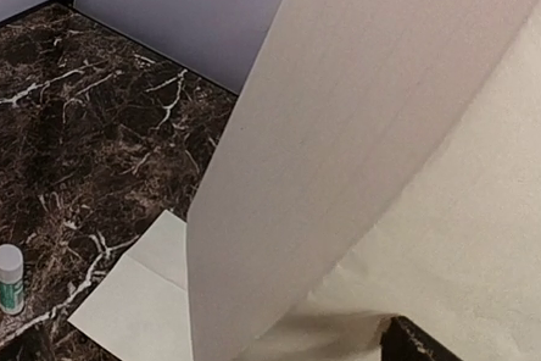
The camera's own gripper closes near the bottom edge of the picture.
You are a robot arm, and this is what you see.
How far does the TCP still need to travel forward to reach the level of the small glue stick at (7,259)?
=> About 15.0 centimetres, forward only.
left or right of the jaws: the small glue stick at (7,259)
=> Left, judging by the image.
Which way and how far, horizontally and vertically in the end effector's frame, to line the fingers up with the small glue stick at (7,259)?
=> Shift 15.4 centimetres to the left and 11.5 centimetres down.
